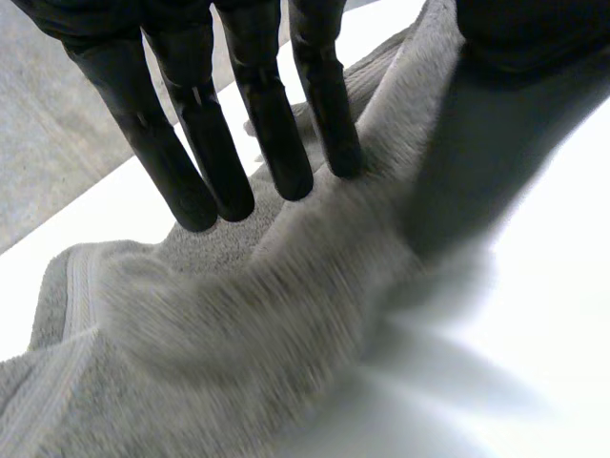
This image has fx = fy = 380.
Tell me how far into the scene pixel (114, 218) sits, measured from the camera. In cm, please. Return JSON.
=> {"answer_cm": 54.1}
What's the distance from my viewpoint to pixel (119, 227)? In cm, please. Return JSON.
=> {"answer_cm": 51.3}
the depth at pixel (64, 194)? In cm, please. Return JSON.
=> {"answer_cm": 66.6}
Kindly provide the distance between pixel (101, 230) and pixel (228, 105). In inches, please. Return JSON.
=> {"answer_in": 13.1}
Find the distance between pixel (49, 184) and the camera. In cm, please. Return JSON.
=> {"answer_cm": 64.9}
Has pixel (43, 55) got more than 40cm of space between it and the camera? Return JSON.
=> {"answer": true}
